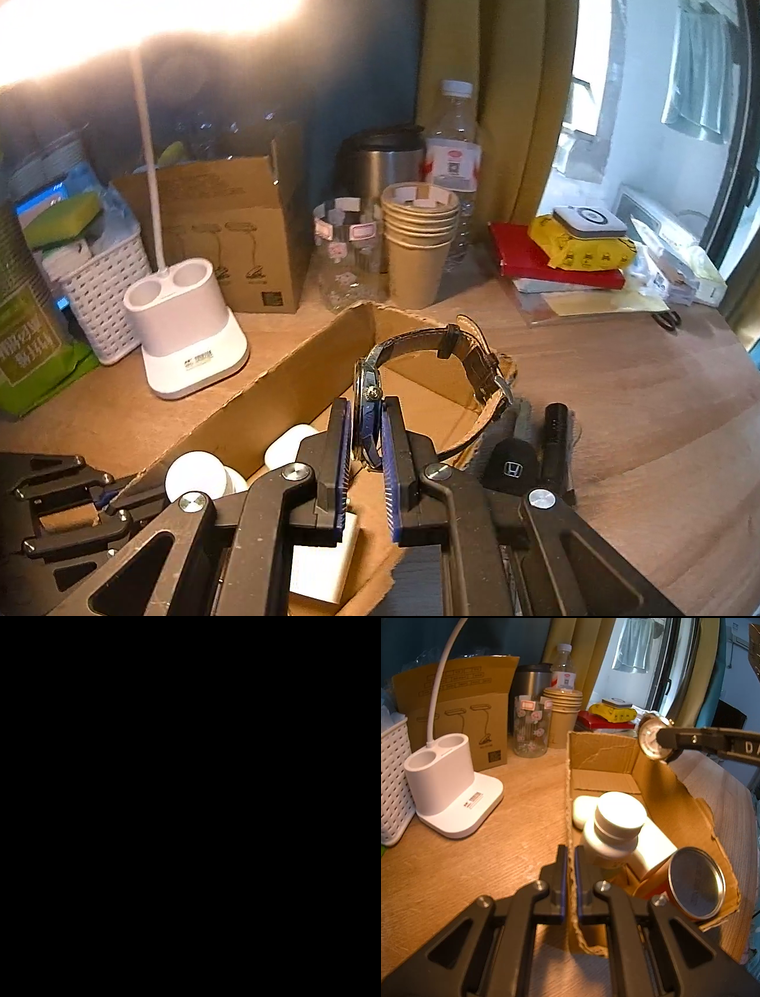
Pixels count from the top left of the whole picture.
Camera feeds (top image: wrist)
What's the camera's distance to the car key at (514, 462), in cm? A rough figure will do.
21 cm
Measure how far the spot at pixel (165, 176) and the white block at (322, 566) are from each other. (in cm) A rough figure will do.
30 cm
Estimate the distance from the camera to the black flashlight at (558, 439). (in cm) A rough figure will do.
22 cm
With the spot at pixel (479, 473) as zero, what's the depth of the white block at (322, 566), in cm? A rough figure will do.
-8 cm
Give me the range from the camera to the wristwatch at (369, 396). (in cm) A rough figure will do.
12 cm
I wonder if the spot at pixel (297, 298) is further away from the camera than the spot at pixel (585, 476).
yes
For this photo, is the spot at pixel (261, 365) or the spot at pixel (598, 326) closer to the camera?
the spot at pixel (261, 365)
